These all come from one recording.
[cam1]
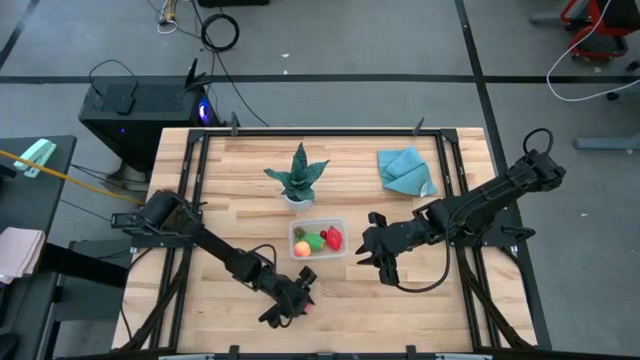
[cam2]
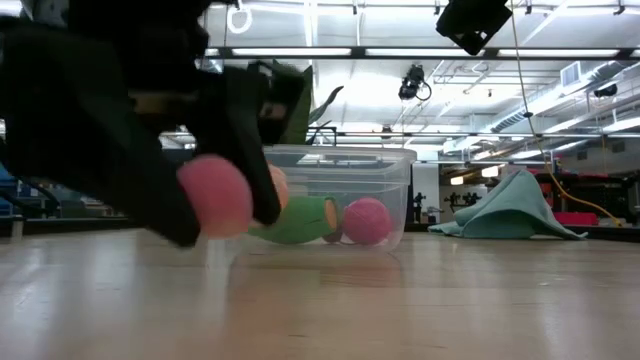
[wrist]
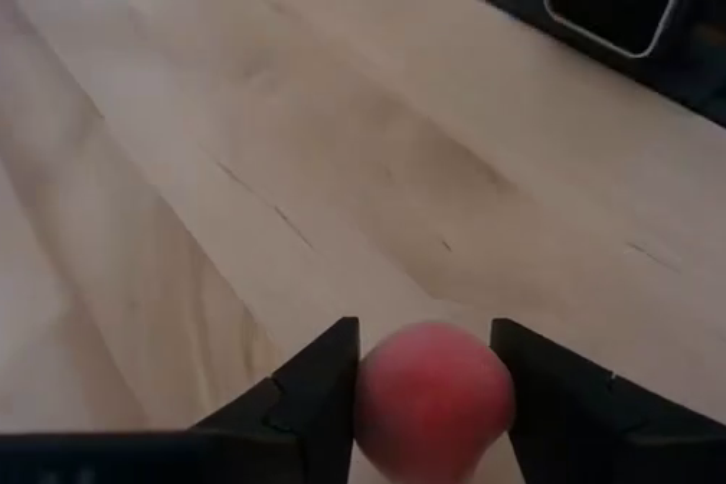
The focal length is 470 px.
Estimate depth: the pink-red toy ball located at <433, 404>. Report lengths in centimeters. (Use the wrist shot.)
8.7 centimeters.
